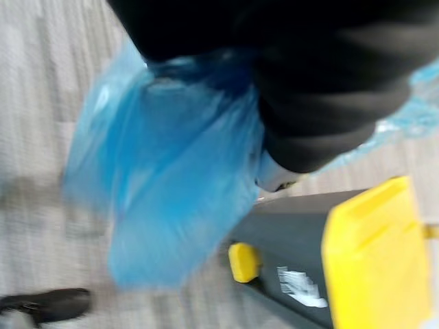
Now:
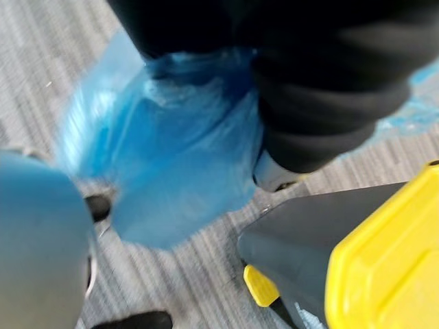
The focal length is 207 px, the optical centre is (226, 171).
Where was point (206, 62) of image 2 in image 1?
on the gripper
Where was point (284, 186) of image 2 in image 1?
on the gripper
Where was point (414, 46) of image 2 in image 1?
on the gripper
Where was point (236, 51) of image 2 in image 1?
on the gripper
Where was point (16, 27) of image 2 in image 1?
out of view
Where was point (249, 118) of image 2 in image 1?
on the gripper
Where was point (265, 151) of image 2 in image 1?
on the gripper
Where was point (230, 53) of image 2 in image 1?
on the gripper
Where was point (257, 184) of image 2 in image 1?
on the gripper
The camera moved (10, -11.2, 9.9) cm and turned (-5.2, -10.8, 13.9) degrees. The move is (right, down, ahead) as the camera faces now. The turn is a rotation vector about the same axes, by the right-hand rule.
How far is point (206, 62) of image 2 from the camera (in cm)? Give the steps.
In image 1: it moves with the camera, so can't triangulate
Estimated depth ≈ 7.5 cm
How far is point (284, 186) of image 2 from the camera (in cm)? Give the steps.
In image 1: it moves with the camera, so can't triangulate
Estimated depth ≈ 10.4 cm
